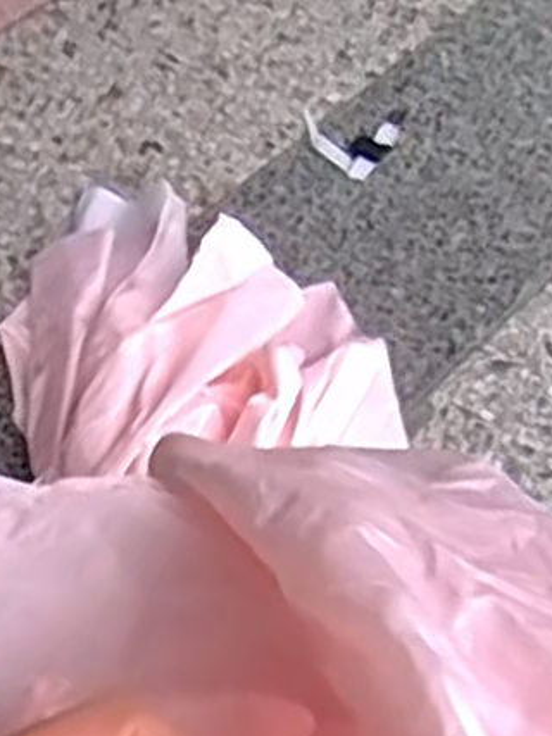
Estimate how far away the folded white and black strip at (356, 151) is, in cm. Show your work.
Endpoints: (302, 115), (406, 115)
Real span ≈ 9.5 cm
Span in pixels = 406 − 302 = 104 px
Focal length ≈ 1280 px
Depth = focal length × real span ÷ span in pixels = 1280 × 9.5 ÷ 104 = 116.9 cm
